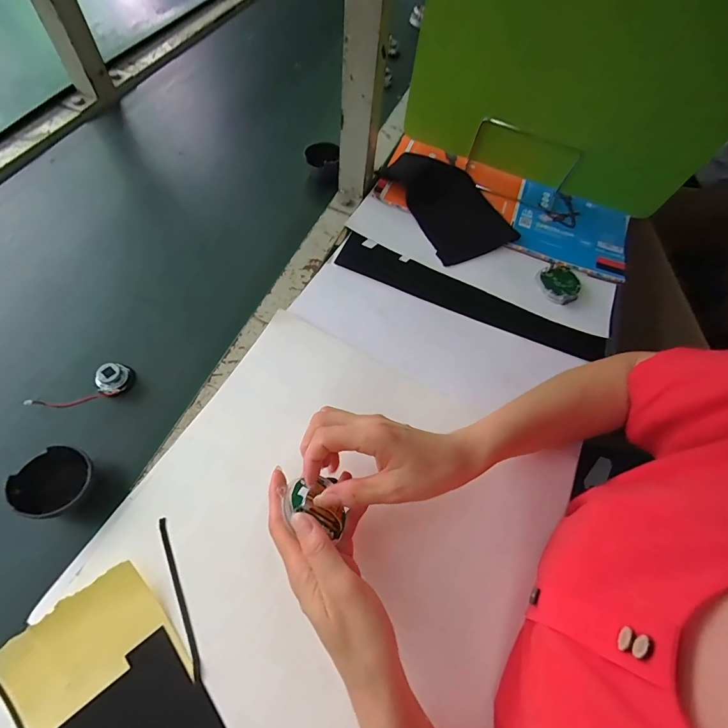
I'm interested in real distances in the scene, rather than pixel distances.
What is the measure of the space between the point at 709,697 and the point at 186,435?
15.62 inches

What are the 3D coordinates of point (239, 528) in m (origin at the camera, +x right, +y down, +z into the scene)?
(-0.117, 0.154, 0.361)

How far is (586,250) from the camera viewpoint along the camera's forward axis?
1.823ft

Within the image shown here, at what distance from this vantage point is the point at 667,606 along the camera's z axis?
0.203 metres

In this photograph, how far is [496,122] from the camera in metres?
0.561

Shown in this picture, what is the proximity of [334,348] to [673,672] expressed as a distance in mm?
355

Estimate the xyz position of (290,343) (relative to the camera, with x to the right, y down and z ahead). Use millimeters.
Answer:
(-82, -23, 430)

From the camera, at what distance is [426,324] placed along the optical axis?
48.6 centimetres

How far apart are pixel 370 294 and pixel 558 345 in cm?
24.1

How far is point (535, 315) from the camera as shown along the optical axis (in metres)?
0.500

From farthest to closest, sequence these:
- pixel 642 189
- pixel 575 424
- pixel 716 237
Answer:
1. pixel 716 237
2. pixel 642 189
3. pixel 575 424

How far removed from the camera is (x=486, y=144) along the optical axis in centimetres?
62.4

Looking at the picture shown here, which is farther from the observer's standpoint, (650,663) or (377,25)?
(377,25)

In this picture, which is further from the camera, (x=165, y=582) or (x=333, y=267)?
(x=333, y=267)

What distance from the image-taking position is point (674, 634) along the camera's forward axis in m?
0.193

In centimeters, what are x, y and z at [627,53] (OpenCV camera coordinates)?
(23.0, -27.1, 33.7)

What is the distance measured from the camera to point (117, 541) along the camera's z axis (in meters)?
0.328

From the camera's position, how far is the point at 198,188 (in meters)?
0.685

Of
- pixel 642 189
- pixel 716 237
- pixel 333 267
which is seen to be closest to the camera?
pixel 333 267

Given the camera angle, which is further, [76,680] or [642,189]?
[642,189]

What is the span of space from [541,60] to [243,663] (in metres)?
0.600

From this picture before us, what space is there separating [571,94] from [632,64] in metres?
0.080

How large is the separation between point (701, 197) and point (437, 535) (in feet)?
4.143
